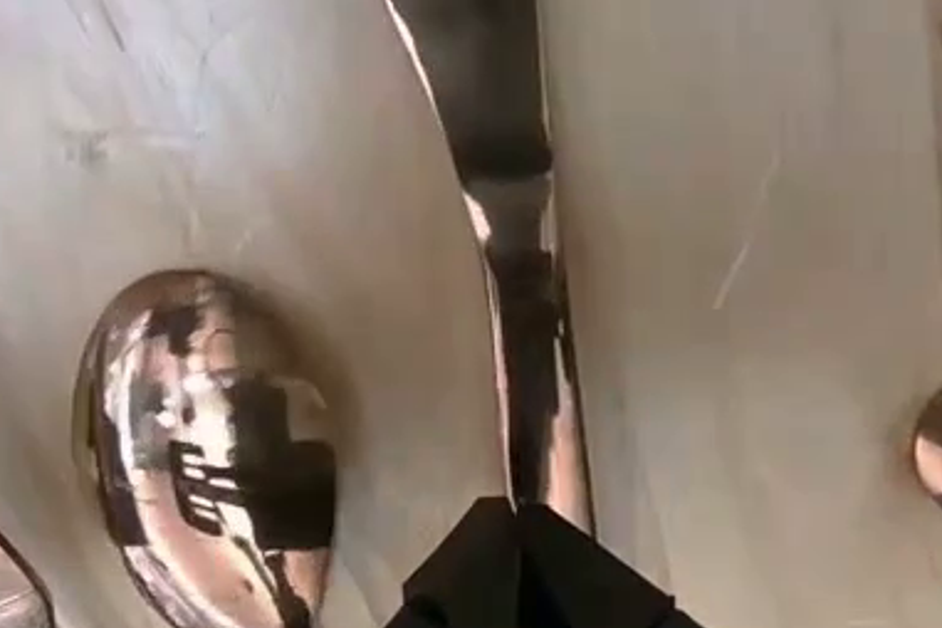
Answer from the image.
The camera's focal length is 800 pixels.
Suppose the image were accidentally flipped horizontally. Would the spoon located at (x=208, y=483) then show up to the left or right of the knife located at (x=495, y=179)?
right
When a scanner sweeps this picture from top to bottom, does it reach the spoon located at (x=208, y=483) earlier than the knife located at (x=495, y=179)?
no
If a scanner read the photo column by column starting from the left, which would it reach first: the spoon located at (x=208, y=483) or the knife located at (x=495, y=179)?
the spoon
